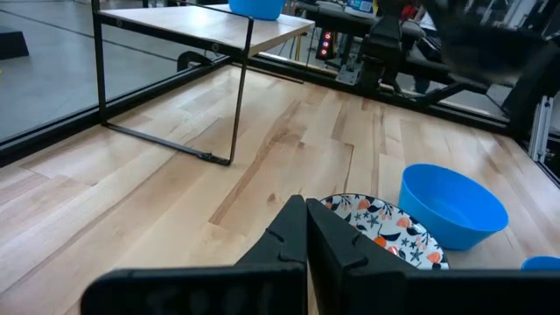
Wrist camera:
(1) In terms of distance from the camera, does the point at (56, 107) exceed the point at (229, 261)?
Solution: Yes
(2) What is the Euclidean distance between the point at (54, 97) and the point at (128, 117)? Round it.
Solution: Roughly 1.97 m
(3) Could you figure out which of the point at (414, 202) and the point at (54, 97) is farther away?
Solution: The point at (54, 97)
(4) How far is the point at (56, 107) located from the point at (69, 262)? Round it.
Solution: Roughly 2.07 m
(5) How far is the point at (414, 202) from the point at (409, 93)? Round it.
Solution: Roughly 0.52 m
